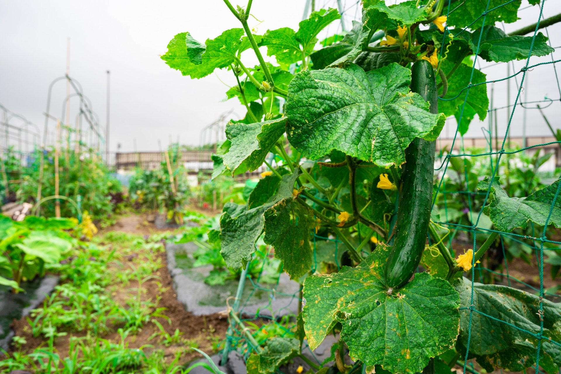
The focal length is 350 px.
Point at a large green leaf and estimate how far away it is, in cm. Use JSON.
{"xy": [357, 114], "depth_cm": 37.9}
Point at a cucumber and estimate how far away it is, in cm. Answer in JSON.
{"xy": [414, 191], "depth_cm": 40.2}
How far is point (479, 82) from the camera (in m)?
0.463
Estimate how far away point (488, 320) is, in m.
0.436
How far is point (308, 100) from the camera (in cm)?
37.8
